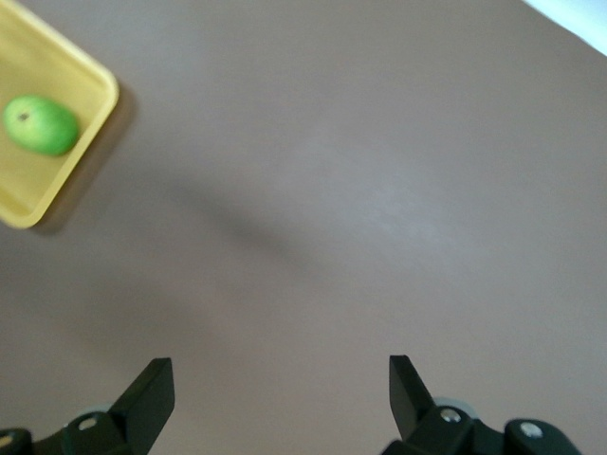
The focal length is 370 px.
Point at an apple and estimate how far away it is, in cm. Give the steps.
Pixel: (40, 125)
Endpoints: (31, 151), (49, 100)
Size in pixels = sqrt((49 - 31)^2 + (151 - 100)^2) = 54 px
True size ≈ 7.2 cm
Depth = focal length * true size / size in pixels = 370 * 7.2 / 54 = 49.3 cm
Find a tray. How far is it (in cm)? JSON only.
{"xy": [91, 123], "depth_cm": 51.2}
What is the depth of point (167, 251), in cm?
54.7
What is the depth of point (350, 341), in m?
0.537
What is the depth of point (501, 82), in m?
0.499
